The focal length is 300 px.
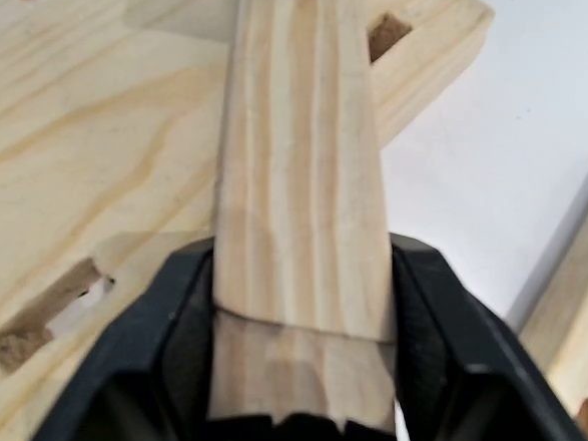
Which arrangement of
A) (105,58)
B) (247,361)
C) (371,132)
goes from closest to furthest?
(247,361)
(371,132)
(105,58)

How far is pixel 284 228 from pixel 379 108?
5.9cm

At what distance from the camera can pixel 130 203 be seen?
9.8cm

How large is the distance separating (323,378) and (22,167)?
0.116 m

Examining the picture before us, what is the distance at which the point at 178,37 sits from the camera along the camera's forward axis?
11.8 cm

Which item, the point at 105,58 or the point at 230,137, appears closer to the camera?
the point at 230,137

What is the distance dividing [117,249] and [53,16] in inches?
4.14

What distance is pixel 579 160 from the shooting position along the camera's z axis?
12.8cm

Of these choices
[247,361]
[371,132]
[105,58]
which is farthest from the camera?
[105,58]

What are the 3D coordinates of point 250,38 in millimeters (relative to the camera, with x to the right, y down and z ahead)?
(-15, -63, 107)

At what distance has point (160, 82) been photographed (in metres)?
0.112

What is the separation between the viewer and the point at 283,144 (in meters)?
0.092

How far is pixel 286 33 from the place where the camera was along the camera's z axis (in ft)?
0.351

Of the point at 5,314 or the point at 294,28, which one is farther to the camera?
the point at 294,28

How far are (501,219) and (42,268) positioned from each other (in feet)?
0.525

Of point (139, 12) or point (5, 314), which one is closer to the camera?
point (5, 314)

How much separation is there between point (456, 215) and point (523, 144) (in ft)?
0.152

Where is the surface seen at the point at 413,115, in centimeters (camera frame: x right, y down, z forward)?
(5.1, -4.5, 13.1)

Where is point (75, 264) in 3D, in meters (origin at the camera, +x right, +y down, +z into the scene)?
(-0.066, 0.013, 0.092)

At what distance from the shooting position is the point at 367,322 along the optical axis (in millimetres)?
71

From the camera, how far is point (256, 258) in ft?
0.257

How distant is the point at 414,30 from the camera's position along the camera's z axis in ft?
0.389

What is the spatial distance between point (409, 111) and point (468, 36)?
0.034 m
